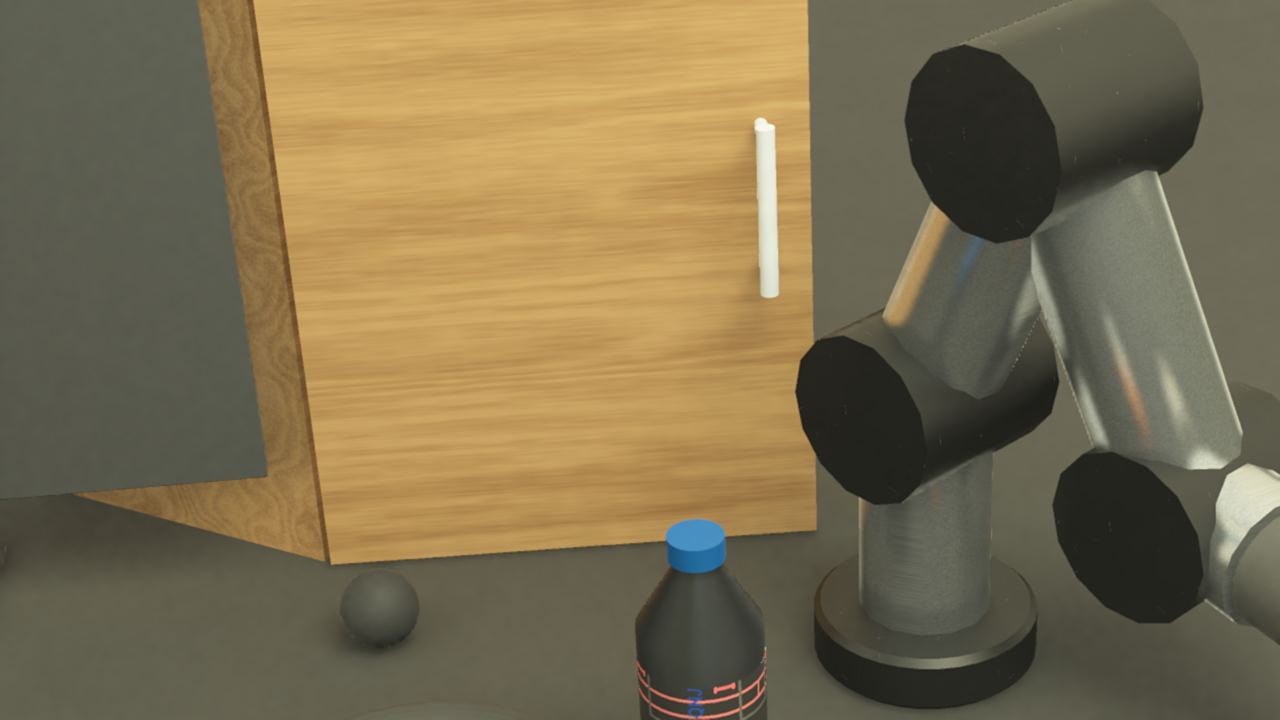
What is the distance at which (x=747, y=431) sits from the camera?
4.648 ft

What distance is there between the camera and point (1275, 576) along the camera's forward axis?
112.9 cm

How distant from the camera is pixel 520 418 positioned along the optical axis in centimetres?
140.4

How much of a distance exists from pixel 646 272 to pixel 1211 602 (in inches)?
15.44

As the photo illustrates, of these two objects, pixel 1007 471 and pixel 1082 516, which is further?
pixel 1007 471

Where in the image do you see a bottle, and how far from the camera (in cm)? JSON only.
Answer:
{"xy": [700, 635], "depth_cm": 112.9}

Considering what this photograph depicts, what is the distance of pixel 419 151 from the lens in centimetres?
131.7

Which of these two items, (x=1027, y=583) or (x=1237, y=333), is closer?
(x=1027, y=583)

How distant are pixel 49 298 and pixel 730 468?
432 mm

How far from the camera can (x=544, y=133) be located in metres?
1.316

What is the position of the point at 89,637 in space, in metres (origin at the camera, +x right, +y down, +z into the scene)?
(-0.342, 0.172, 1.393)

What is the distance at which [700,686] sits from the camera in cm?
113.6

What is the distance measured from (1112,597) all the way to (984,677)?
100 millimetres

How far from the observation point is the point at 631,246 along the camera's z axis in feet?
4.439

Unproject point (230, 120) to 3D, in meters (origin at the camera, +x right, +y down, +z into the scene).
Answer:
(-0.242, -0.141, 1.325)

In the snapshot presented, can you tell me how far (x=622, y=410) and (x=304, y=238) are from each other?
22.6 centimetres

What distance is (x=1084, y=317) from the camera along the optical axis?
113.2 centimetres

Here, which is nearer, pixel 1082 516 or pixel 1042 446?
pixel 1082 516
